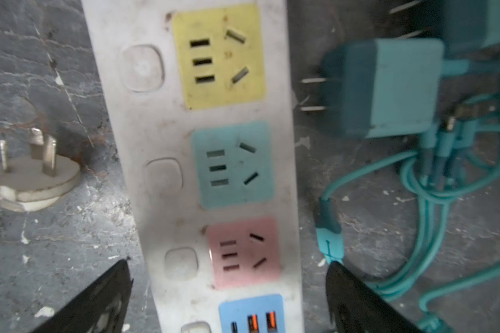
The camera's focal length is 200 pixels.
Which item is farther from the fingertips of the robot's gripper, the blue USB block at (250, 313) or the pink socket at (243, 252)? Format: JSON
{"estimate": "blue USB block"}
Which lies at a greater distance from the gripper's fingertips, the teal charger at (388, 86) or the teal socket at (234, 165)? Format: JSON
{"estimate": "teal charger"}
